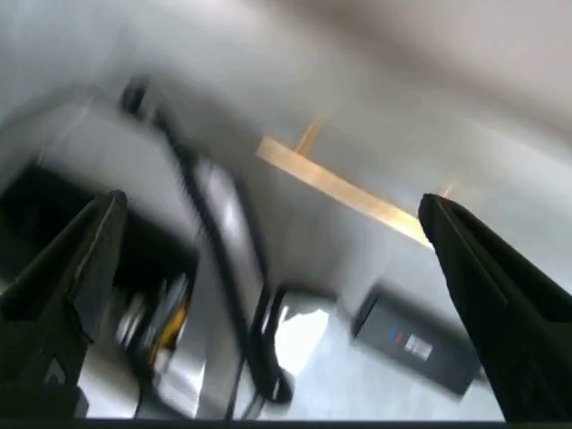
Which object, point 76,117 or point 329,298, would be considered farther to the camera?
point 329,298

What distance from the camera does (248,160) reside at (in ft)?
2.541

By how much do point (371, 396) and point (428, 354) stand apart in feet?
0.471

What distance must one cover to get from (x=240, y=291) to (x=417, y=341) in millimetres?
426

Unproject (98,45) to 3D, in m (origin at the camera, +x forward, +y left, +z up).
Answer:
(0.764, 0.386, 0.347)

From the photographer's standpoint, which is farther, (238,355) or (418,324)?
(418,324)

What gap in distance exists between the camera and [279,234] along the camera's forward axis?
30.70 inches

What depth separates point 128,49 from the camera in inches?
30.14

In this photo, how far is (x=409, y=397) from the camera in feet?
2.582

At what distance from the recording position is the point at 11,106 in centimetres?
79.2

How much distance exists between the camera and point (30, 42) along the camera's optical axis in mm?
773

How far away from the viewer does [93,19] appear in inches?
30.12

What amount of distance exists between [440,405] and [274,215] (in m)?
0.488

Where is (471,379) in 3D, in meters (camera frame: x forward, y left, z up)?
(0.760, -0.341, -0.307)

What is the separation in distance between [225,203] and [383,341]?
45.9 centimetres

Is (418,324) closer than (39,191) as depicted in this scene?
No

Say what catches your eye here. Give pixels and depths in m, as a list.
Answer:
- brass handle [346,188]: 0.760 m

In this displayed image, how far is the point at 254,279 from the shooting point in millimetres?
512
